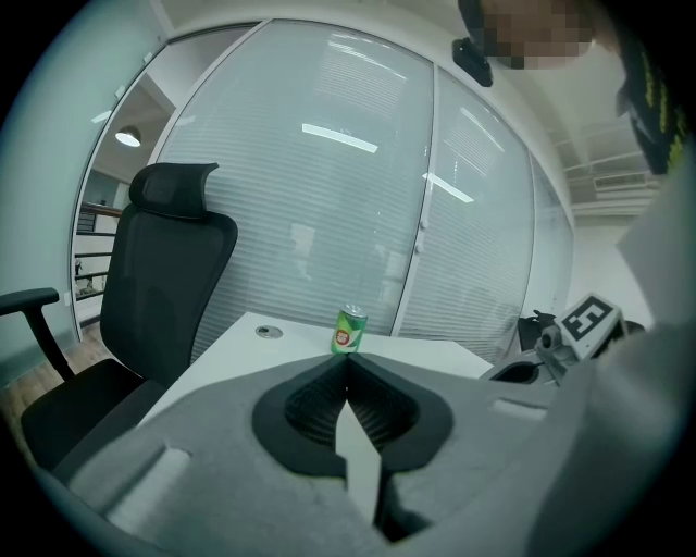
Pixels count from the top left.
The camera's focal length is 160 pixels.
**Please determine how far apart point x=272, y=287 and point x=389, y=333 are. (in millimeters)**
Straight line: 460 millimeters.

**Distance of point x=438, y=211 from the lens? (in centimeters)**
Approximately 59.3 centimeters.

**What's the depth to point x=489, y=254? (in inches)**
Looks like 27.3 inches.

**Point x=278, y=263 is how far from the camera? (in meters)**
Roughly 0.501 meters from the viewpoint.

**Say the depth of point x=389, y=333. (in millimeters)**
I'd estimate 608 millimeters.

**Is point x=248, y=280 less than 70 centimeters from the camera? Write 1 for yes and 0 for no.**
1

